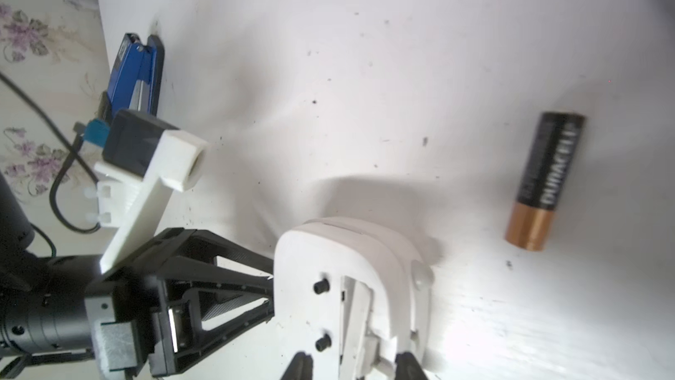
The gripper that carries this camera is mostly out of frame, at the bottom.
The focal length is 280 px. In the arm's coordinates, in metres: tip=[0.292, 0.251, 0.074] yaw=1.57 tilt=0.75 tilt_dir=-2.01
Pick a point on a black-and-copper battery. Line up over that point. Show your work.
Black-and-copper battery: at (558, 131)
Spot straight below the gripper: (423, 304)
Gap right in the image ≈ 0.045 m
Gap up in the image ≈ 0.074 m
Image right, in the arm's axes = (cos(yaw), sin(yaw)) = (cos(1.57), sin(1.57)) = (0.001, 1.000)
Image up, in the arm's axes = (-sin(yaw), cos(yaw)) = (-1.000, 0.001)
Move = gap right × image right + gap up × image up = 0.045 × (0.001, 1.000) + 0.074 × (-1.000, 0.001) = (-0.074, 0.045) m
Target = tip + move = (0.292, 0.251) + (-0.074, 0.045) = (0.218, 0.296) m
Distance to move = √((-0.074)² + 0.045²) = 0.087 m
Lined up before moving (within 0.02 m)? 0.087 ≥ 0.02, so no
